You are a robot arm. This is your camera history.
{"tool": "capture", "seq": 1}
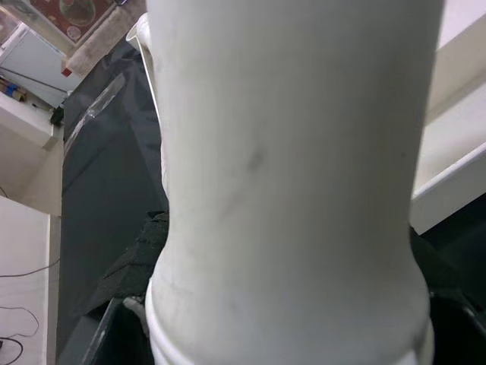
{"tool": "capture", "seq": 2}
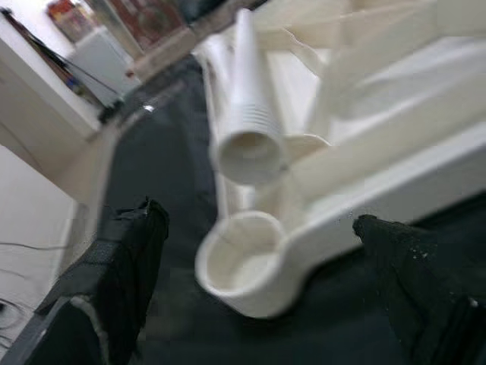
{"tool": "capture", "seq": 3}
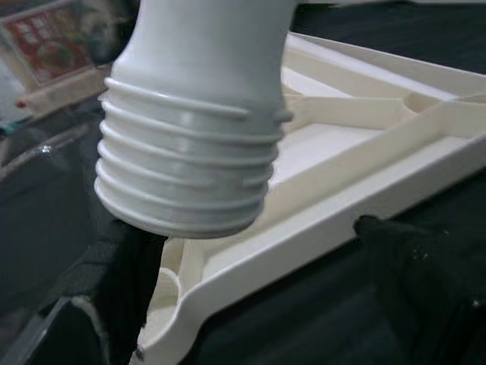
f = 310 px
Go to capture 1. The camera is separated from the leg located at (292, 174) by 5.5 cm.
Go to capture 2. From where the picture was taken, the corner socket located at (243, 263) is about 19.7 cm away.
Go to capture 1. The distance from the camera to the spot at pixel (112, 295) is 6.3 cm.
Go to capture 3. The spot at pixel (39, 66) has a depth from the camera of 95.3 cm.
